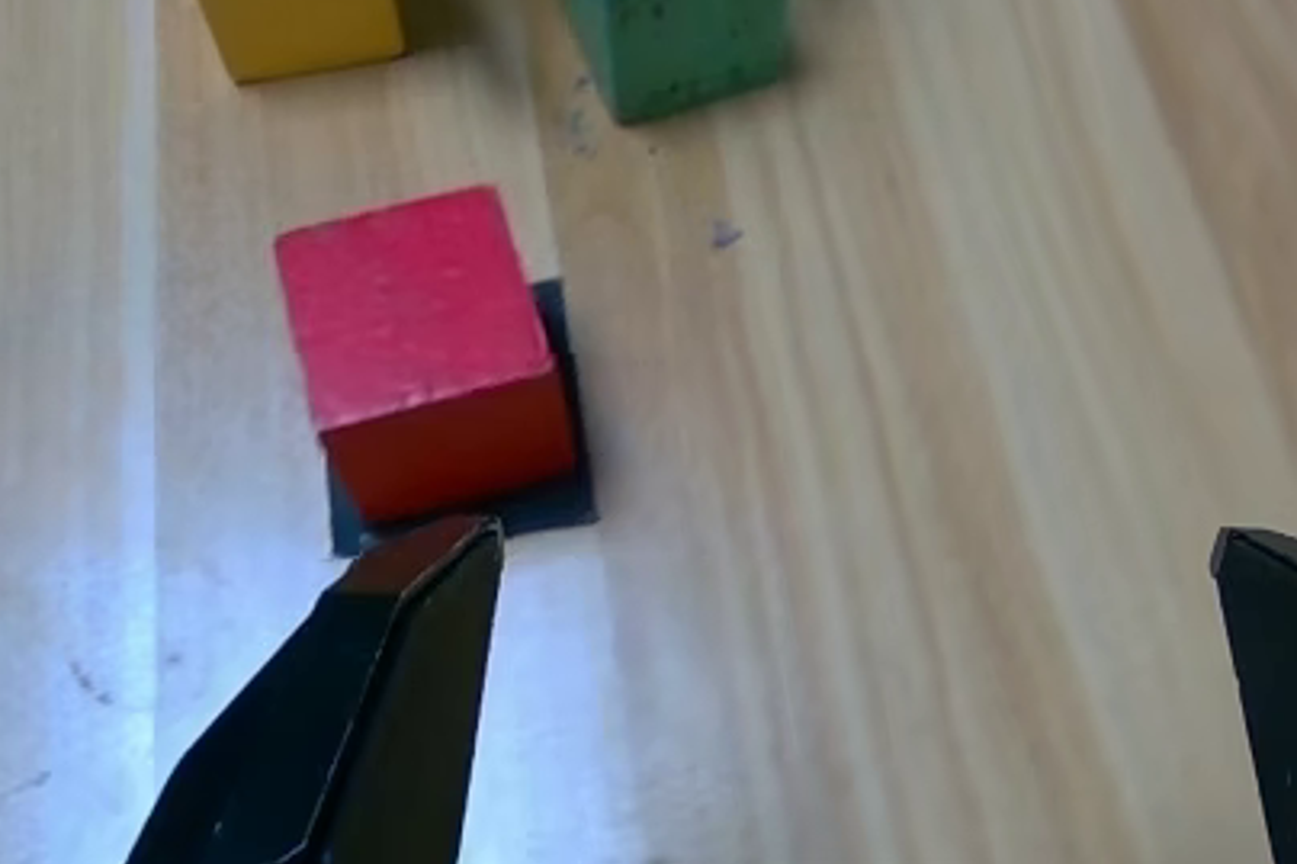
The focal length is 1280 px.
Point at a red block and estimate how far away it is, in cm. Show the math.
Position in the image: (438, 409)
Opposite edges: (311, 385), (541, 327)
Apparent size = √((541 - 311)² + (385 - 327)²) = 237 px
True size ≈ 3.8 cm
Distance = focal length × true size / apparent size = 1280 × 3.8 / 237 = 20.5 cm
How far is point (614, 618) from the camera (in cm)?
22.7
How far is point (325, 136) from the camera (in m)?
0.273
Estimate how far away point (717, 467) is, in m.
0.241
